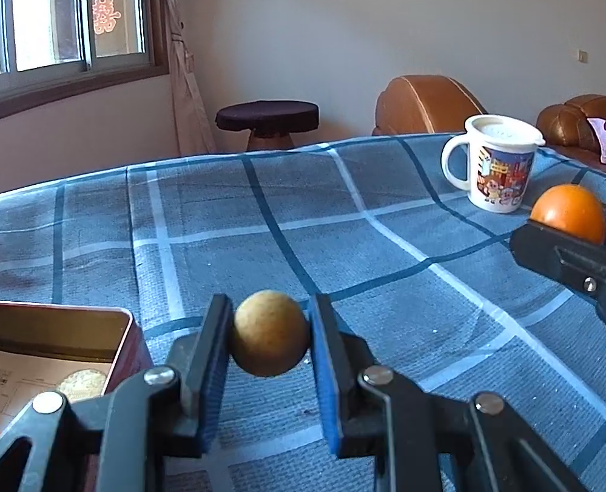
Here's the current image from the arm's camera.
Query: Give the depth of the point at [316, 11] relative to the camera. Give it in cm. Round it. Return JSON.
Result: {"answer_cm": 206}
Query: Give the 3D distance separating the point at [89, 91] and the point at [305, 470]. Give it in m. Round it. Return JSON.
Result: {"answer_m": 1.74}
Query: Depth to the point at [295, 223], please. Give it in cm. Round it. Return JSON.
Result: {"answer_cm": 36}
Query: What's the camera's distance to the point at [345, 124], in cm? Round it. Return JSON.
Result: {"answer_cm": 243}
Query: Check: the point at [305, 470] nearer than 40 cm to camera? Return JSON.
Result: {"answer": true}
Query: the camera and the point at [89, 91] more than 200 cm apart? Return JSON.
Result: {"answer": false}
